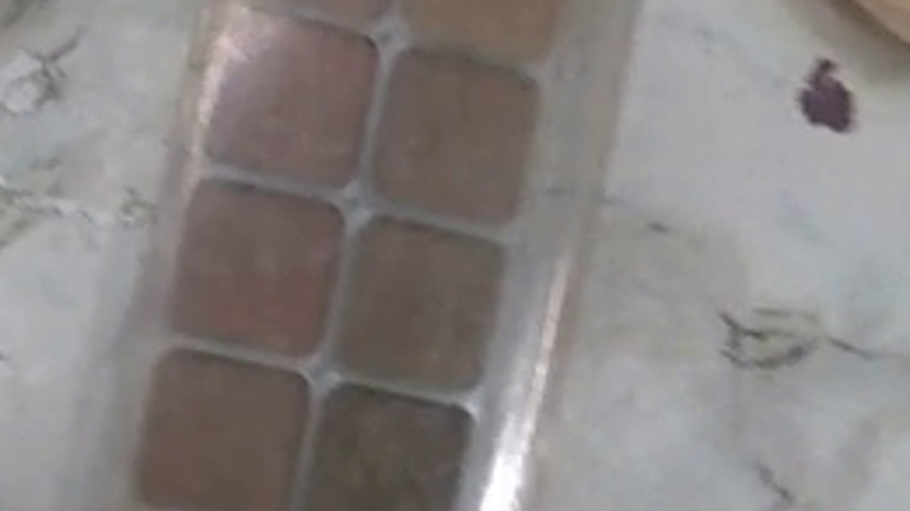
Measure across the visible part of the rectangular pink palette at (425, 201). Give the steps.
Physical size ≈ 5.5 cm
Endpoints: (177, 148), (591, 237)
Size in the image = sqrt((591 - 177)^2 + (237 - 148)^2) = 423 px
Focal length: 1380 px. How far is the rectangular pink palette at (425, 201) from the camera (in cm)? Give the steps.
Distance from the camera = focal length * physical size / size in the image = 1380 * 5.5 / 423 = 17.9 cm
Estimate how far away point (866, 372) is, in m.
0.18
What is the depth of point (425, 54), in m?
0.17
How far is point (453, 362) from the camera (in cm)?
17.5
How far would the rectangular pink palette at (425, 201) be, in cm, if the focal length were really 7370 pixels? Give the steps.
Distance from the camera = focal length * physical size / size in the image = 7370 * 5.5 / 423 = 95.8 cm
